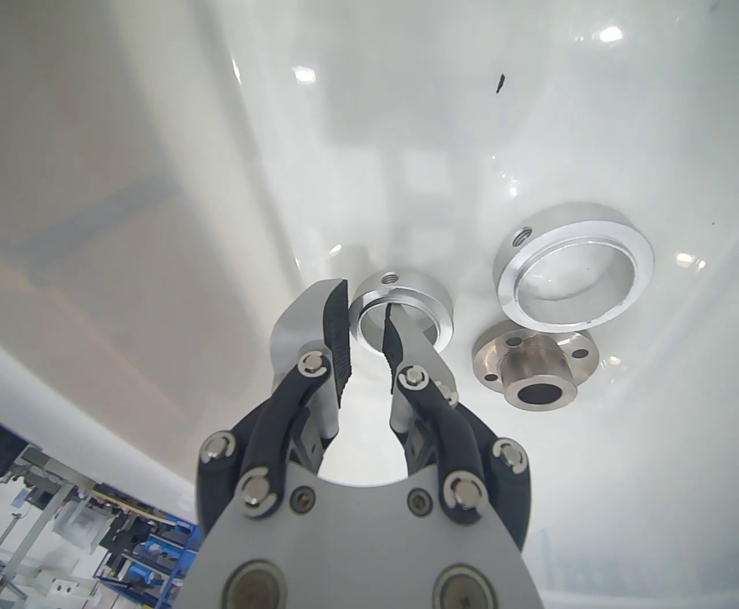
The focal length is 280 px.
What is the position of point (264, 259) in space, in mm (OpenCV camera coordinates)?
(-48, -25, 136)

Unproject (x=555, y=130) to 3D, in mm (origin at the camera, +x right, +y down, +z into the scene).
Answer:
(59, -54, 79)

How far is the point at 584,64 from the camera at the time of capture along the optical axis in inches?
2.62

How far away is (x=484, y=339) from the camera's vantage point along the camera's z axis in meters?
0.14

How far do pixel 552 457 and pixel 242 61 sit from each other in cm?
30.1

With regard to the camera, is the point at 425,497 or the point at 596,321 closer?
the point at 425,497

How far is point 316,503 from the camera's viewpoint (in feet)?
0.19

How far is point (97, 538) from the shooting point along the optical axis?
2.65m

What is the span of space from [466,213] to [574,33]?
55mm

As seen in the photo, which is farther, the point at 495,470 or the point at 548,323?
the point at 548,323

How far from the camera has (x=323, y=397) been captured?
8.4cm

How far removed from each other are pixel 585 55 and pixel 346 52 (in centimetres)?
6.6

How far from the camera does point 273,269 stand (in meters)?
0.14

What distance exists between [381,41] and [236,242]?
0.324ft

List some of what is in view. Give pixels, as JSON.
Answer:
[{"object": "small ring", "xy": [417, 289]}]

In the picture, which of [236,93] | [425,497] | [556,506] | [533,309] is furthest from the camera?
[556,506]

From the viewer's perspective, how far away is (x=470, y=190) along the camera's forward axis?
9.6cm

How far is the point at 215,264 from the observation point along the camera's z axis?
0.440 ft
